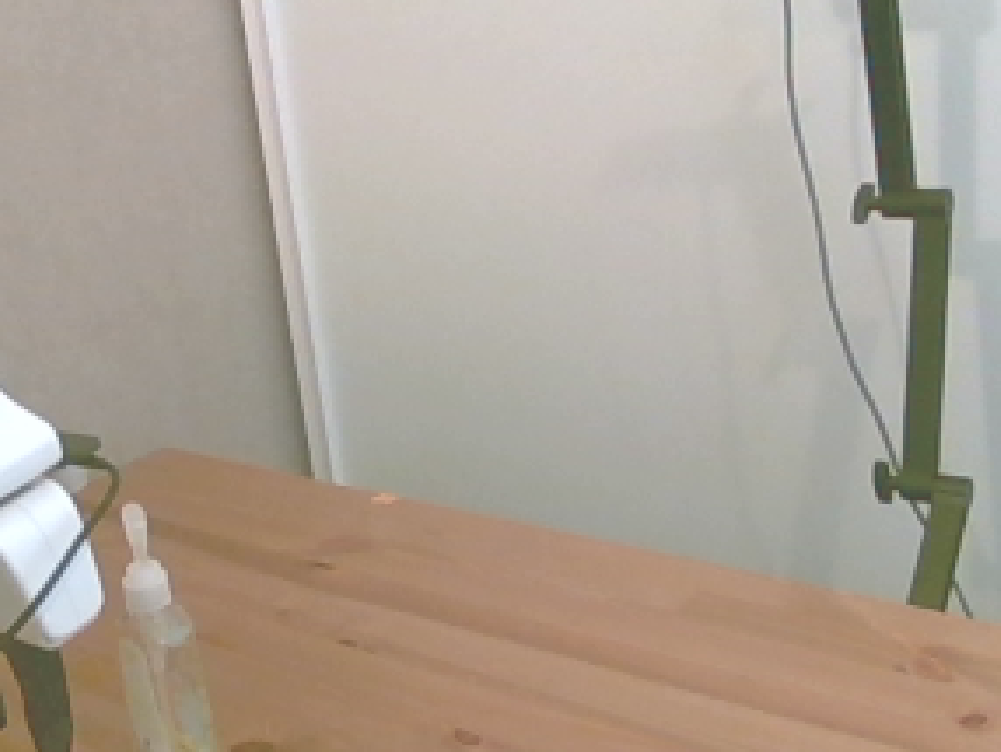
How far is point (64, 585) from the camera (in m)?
0.68
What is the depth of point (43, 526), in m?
0.67
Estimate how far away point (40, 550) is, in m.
0.67
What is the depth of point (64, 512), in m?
0.68
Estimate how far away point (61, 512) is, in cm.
68.1
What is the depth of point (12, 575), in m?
0.66
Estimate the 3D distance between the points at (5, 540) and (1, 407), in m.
0.08
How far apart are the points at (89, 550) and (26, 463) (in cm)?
5.5
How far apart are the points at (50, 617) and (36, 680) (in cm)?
7.5
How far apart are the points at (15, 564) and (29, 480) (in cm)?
4.1
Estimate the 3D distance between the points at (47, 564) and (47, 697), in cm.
10.6
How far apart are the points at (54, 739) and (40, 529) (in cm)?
14.6
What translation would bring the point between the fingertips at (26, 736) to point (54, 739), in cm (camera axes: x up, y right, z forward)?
1.0, 2.4, -3.7
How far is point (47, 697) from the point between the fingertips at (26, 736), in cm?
6.3
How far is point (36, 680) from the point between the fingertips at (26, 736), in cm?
7.5
